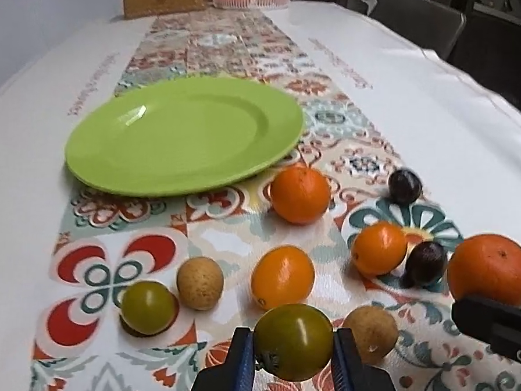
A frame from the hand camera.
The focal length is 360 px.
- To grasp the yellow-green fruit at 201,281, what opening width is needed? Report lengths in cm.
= 2.5
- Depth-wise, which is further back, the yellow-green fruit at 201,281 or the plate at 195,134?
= plate
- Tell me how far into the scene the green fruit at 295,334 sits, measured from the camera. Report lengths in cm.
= 10.9
